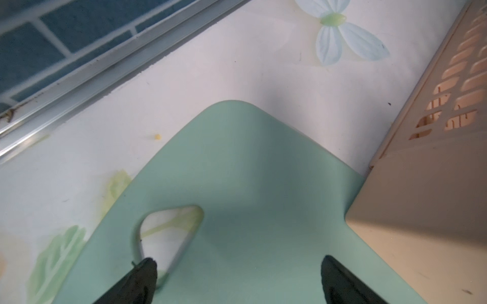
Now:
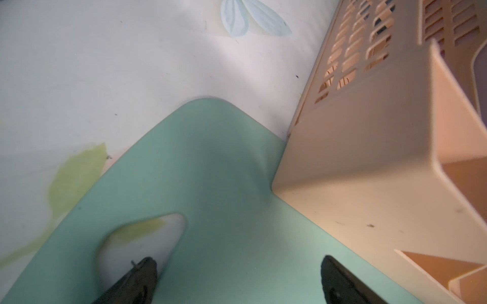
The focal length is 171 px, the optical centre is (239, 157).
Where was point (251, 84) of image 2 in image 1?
[336, 113]
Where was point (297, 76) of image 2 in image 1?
[389, 103]
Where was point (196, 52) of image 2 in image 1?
[290, 83]
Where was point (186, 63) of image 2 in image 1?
[280, 93]
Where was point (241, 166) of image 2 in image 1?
[318, 191]
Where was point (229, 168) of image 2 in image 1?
[306, 191]
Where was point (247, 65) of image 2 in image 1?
[334, 93]
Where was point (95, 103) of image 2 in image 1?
[215, 126]
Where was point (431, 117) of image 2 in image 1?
out of view
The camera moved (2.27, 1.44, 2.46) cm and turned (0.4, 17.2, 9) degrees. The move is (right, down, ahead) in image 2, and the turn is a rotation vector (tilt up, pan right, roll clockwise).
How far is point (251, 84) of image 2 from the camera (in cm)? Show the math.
Same point in image 1: (336, 113)
Lens distortion: small, but non-square pixels can throw off triangulation
Depth ~ 15.8 cm
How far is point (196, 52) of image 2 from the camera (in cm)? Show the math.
Same point in image 1: (290, 83)
Lens distortion: small, but non-square pixels can throw off triangulation
Depth ~ 14.0 cm
